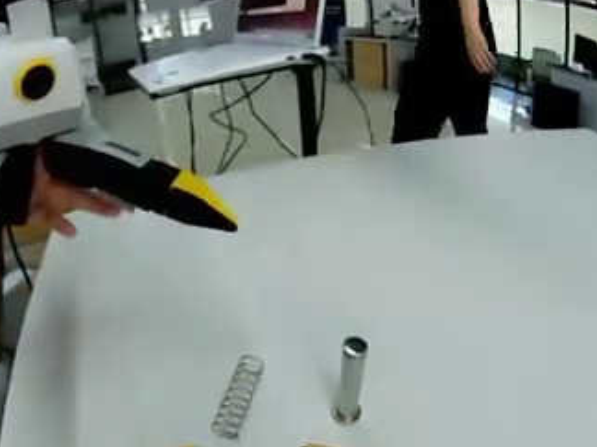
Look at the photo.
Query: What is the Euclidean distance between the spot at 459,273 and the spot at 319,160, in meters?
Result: 0.295
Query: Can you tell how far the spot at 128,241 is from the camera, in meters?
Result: 0.380
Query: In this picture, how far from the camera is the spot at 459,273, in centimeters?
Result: 31.1
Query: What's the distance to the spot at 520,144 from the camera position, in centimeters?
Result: 64.2
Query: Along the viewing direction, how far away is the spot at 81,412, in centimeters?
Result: 19.4
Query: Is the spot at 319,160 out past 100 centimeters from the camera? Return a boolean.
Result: False
